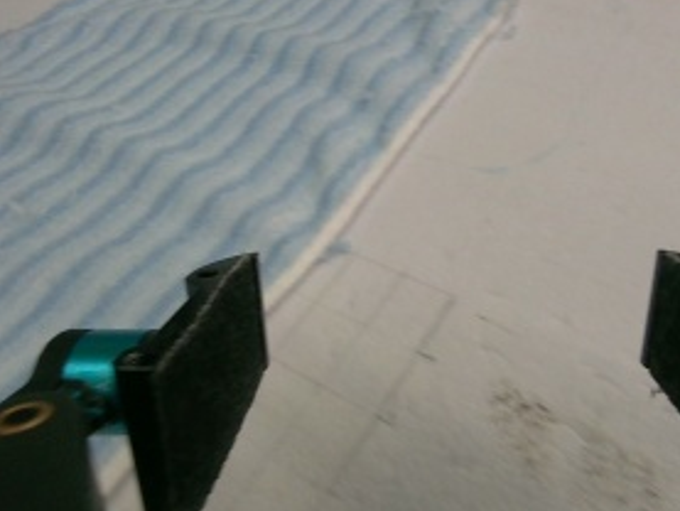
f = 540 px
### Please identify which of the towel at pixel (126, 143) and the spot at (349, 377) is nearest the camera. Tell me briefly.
That's the spot at (349, 377).

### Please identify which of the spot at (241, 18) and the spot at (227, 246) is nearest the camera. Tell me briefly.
That's the spot at (227, 246).

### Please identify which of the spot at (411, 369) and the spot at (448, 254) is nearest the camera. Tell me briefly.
That's the spot at (411, 369).

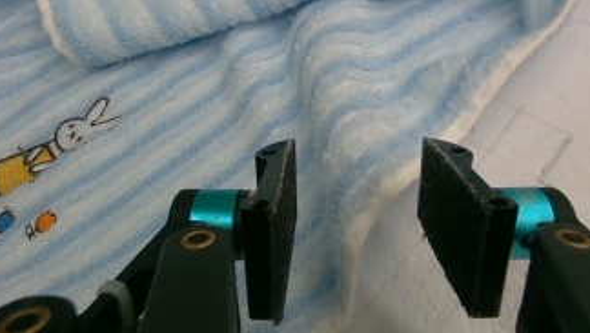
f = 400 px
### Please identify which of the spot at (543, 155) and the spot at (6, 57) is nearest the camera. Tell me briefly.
That's the spot at (543, 155).

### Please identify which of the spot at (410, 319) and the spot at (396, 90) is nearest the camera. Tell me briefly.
That's the spot at (410, 319).

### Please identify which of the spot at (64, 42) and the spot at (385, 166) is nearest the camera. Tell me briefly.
That's the spot at (385, 166).

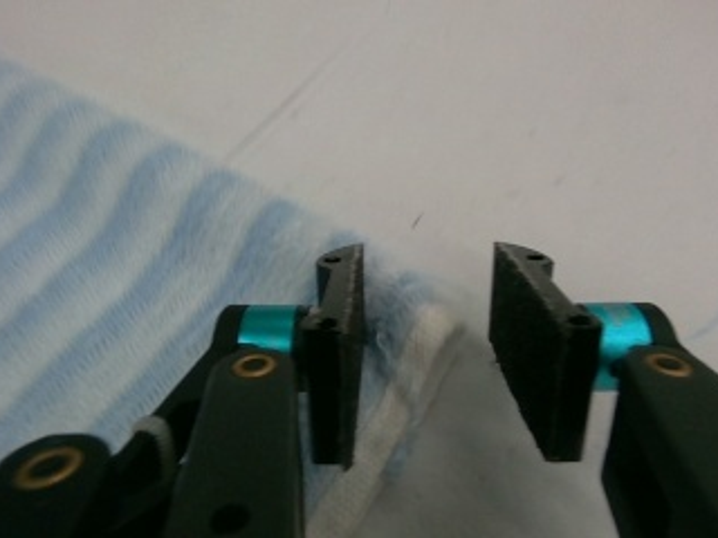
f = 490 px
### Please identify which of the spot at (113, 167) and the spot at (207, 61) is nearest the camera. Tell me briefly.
That's the spot at (113, 167).

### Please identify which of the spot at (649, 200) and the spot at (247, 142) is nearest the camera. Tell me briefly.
That's the spot at (649, 200).

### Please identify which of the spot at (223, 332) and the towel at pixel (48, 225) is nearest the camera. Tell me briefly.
That's the spot at (223, 332).

